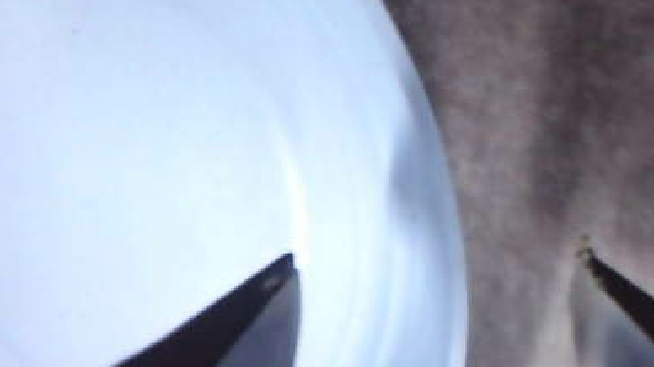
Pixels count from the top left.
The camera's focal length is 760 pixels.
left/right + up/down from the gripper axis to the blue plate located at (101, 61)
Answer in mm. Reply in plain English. Aligning the claw with the blue plate located at (101, 61) in gripper coordinates takes 72 millimetres to the left and 27 millimetres up.
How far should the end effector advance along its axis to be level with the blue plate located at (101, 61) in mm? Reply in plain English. In the pointing direction, the distance still to close between the jaws and the blue plate located at (101, 61) is 51 millimetres.
